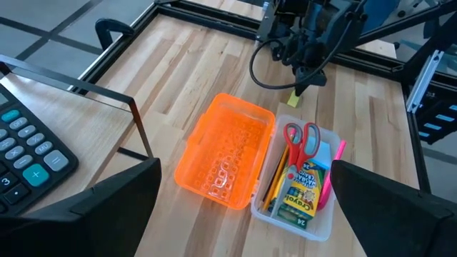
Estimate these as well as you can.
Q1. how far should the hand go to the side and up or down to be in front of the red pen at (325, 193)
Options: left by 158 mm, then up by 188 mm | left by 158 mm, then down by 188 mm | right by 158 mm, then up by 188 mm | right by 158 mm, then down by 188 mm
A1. right by 158 mm, then down by 188 mm

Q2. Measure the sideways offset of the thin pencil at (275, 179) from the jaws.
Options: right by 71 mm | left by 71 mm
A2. right by 71 mm

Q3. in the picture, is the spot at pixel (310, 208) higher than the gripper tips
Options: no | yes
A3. no

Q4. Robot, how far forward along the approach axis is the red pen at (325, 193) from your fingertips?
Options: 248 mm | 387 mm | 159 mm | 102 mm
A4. 248 mm

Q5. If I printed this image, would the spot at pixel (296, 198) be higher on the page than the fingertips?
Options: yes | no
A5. no

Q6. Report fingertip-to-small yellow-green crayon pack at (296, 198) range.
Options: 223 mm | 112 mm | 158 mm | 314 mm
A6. 314 mm

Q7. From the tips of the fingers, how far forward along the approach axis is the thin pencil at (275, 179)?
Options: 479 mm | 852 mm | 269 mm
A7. 269 mm

